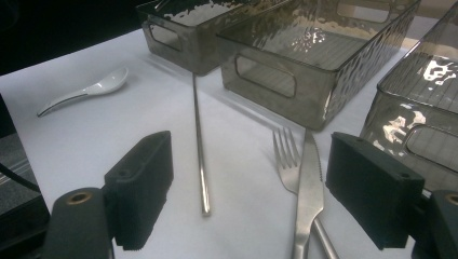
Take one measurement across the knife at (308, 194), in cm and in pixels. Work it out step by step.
True span: about 2.0 cm
Endpoints: (299, 194), (323, 196)
Apparent span = sqrt((323 - 299)^2 + (196 - 194)^2) = 24 px
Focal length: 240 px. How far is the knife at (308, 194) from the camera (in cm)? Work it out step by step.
Depth = focal length * true span / apparent span = 240 * 2.0 / 24 = 20.0 cm
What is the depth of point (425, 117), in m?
0.164
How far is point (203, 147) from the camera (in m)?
0.257
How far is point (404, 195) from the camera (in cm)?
6.7
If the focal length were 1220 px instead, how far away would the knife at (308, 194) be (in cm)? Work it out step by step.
Depth = focal length * true span / apparent span = 1220 * 2.0 / 24 = 101.7 cm
